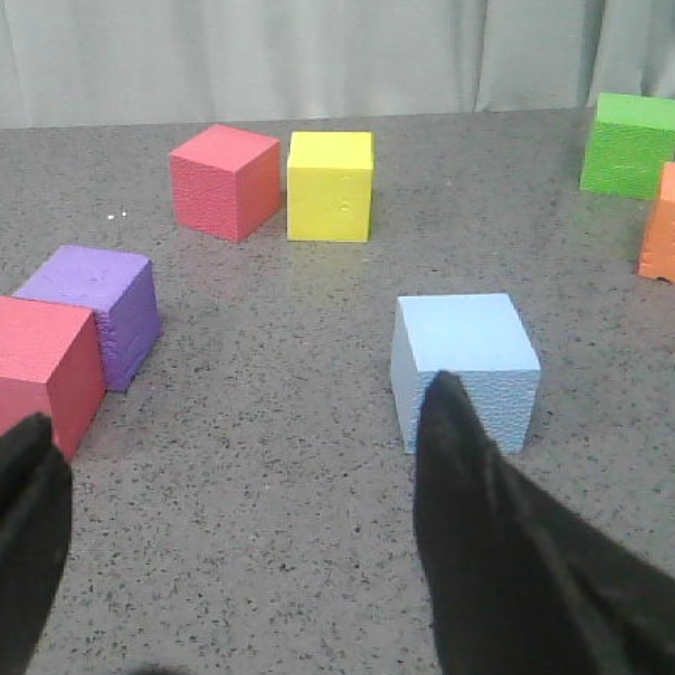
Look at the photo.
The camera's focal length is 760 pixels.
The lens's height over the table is 30 cm.
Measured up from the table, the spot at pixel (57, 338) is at 6 cm.
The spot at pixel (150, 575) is 0 cm above the table.
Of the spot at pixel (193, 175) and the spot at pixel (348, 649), the spot at pixel (348, 649) is lower.
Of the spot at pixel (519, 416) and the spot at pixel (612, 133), the spot at pixel (612, 133) is higher.
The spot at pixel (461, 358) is 6 cm above the table.
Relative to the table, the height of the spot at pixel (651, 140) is 5 cm.
